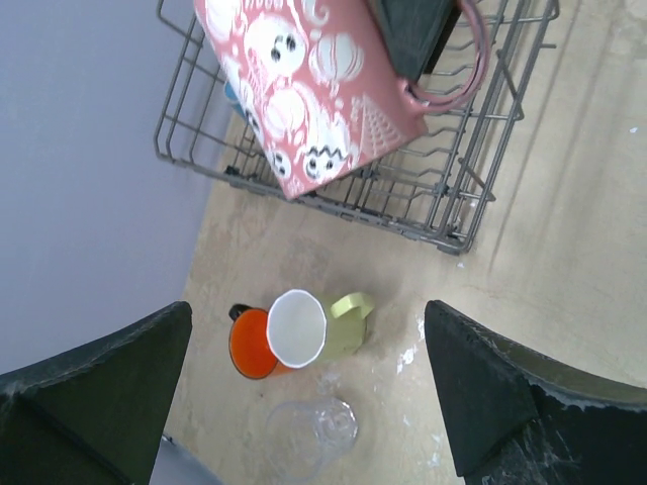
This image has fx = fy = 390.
Is the arm lined up on the pink mug at (312,91), give or take 0.02 m?
=> Nope
What lateral offset separates the orange cup at (250,345) from the gripper's fingertips?
=> Relative to the jaws, the side-to-side position of the orange cup at (250,345) is 0.094 m to the left.
What is the separation between the fingertips and the pale yellow-green mug at (339,328)?
=> The separation between the fingertips and the pale yellow-green mug at (339,328) measures 0.281 m.
